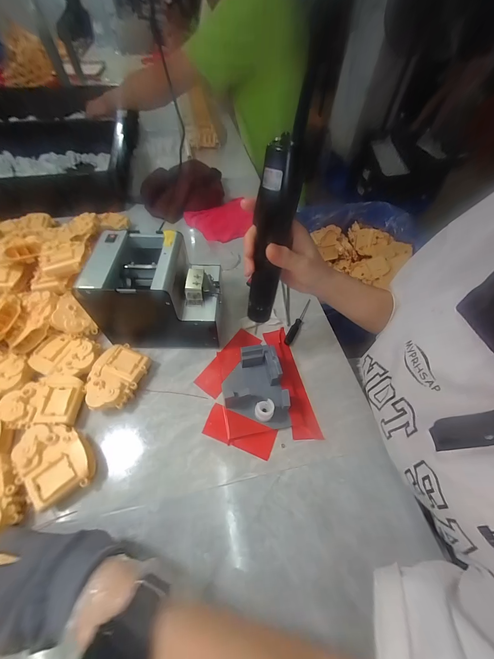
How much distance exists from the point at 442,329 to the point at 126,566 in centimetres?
35.9

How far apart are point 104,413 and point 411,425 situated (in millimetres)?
402

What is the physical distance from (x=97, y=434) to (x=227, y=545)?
0.226 m

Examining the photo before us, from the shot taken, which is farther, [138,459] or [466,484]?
[138,459]

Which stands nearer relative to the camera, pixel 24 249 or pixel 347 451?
pixel 347 451

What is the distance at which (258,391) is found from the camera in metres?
0.383

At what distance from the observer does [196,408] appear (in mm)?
378

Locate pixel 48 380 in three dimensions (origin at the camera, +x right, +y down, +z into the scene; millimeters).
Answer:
(-292, 74, 368)

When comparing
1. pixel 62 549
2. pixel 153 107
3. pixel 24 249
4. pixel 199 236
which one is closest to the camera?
pixel 62 549

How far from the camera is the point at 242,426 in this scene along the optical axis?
14.10 inches

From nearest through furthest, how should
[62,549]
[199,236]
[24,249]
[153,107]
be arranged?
[62,549] → [24,249] → [199,236] → [153,107]

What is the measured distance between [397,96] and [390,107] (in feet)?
0.270

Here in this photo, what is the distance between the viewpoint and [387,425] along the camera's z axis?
1.010 ft

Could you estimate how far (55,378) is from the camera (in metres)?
0.372

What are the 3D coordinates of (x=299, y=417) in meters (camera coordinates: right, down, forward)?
(0.076, 0.127, 0.362)

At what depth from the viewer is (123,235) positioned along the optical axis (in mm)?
378

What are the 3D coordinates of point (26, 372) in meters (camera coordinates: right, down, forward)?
(-0.329, 0.064, 0.373)

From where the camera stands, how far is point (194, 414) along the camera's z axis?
0.374 metres

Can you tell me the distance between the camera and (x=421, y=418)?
25.8 centimetres

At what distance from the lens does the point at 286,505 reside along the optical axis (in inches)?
12.32

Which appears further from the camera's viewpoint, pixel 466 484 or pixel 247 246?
pixel 247 246

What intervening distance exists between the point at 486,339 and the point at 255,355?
26.2 cm
